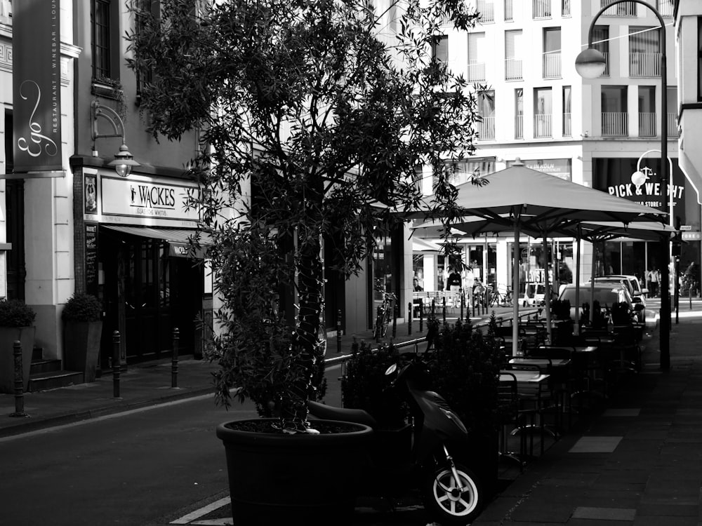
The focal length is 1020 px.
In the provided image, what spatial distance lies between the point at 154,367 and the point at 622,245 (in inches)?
1648

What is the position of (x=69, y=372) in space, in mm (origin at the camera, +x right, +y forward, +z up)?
(-4835, 17547, -1872)

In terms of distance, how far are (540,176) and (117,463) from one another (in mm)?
5915

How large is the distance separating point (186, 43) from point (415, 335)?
23301 mm

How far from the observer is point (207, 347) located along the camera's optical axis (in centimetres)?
699

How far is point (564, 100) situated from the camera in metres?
56.7

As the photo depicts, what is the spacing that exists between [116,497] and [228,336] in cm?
247

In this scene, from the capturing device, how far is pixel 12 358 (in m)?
15.7

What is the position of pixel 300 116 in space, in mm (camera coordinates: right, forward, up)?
(-372, 7480, 1075)

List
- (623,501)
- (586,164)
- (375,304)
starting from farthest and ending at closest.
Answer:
(586,164)
(375,304)
(623,501)

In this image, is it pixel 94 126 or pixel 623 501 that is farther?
pixel 94 126

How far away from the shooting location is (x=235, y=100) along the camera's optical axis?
24.5 ft

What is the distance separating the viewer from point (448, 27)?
167ft

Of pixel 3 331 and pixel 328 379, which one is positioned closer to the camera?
pixel 3 331

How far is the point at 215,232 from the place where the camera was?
7004mm

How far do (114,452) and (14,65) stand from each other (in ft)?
26.1

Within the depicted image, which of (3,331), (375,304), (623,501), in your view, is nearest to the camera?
(623,501)

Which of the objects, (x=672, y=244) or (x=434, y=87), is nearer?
(x=434, y=87)

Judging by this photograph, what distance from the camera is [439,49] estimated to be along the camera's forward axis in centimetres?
5906

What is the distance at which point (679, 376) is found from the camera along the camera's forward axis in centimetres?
1716

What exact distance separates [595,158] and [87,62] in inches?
1652

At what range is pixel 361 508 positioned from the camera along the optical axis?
7.88 metres

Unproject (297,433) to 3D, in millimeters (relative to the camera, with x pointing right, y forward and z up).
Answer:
(-354, 6734, -1125)
